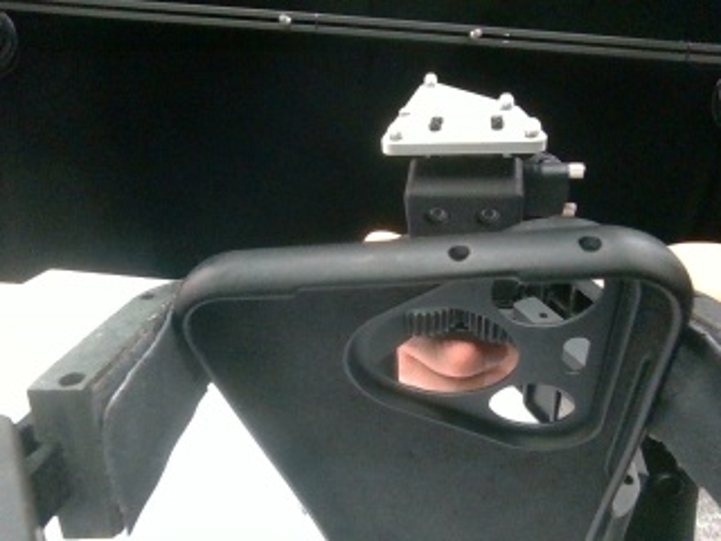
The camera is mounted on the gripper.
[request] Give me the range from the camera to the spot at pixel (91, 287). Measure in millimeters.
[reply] I'd say 508 millimeters.
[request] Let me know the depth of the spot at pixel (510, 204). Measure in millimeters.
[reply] About 175 millimeters from the camera.
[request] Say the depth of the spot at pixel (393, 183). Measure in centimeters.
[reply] The depth is 120.6 centimeters.
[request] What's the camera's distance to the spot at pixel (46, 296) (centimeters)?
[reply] Somewhere near 47.9 centimeters.
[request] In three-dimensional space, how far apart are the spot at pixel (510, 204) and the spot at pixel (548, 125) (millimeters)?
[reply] Just about 1067 millimeters.
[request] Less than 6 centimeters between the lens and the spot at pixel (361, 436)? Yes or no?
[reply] No.
